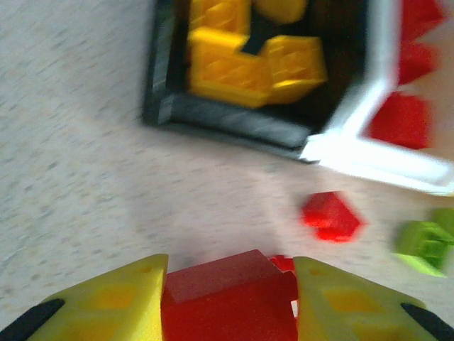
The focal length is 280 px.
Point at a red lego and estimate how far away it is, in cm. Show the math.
Position in the image: (325, 212)
Edges: (310, 197), (352, 237)
Size in pixels = sqrt((352 - 310)^2 + (237 - 197)^2) = 58 px
Real size: about 4.0 cm
Distance from the camera = focal length * real size / size in pixels = 280 * 4.0 / 58 = 19.3 cm
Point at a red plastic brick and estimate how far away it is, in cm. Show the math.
Position in the image: (418, 57)
Edges: (399, 63), (437, 63)
Size in pixels = 437 - 399 = 38 px
Real size: about 3.3 cm
Distance from the camera = focal length * real size / size in pixels = 280 * 3.3 / 38 = 24.3 cm
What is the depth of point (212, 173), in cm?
20.0
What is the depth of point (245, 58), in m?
0.186
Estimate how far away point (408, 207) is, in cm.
24.1
